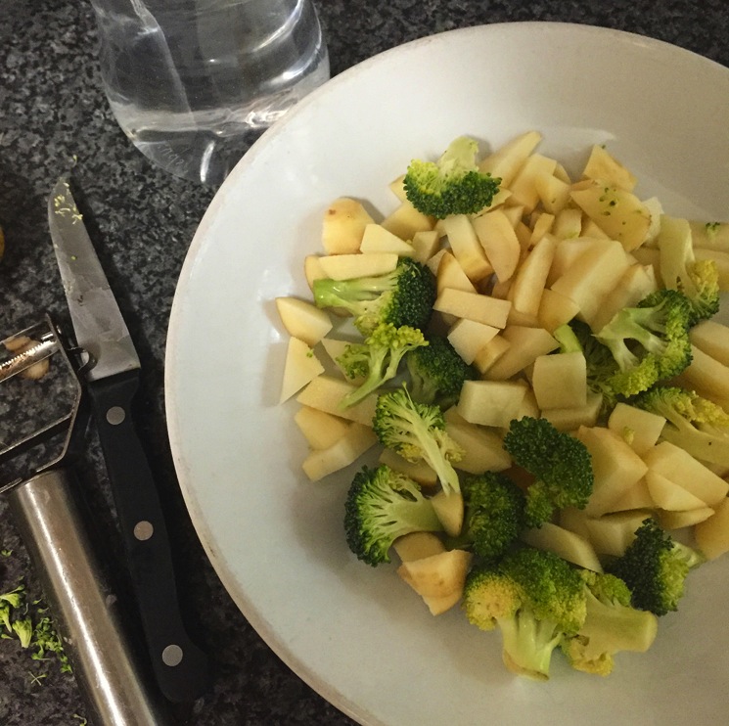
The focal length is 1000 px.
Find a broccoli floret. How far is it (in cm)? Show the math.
Position in the image: (527, 607)
Edges: (504, 557), (548, 677)
Apparent span = √((548 − 504)² + (677 − 557)²) = 128 px
Real span ≈ 4.4 cm
Distance = focal length × real span ÷ apparent span = 1000 × 4.4 ÷ 128 = 34.4 cm
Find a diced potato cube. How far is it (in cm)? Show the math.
Position in the image: (610, 467)
Edges: (606, 429), (610, 510)
Apparent span = √((610 − 606)² + (510 − 429)²) = 81 px
Real span ≈ 2.9 cm
Distance = focal length × real span ÷ apparent span = 1000 × 2.9 ÷ 81 = 35.8 cm
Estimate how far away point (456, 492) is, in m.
0.363
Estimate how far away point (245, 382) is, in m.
0.375
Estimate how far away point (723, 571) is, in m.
0.361
